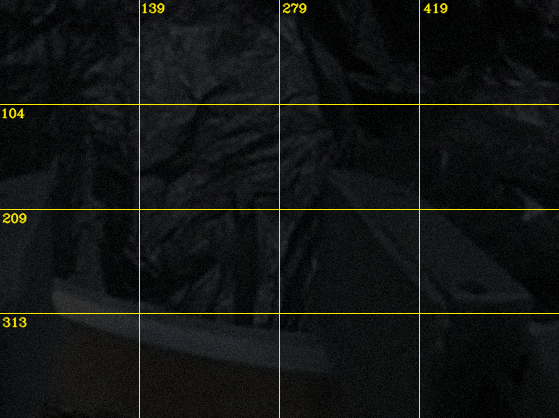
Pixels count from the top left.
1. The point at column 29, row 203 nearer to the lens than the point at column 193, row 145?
Yes.
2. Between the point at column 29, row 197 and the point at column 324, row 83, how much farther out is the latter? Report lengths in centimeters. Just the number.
20.1
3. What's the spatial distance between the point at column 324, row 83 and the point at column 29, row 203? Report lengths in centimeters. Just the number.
21.5
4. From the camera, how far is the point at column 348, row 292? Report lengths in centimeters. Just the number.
10.2
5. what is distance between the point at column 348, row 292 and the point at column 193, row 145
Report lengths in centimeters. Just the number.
19.0
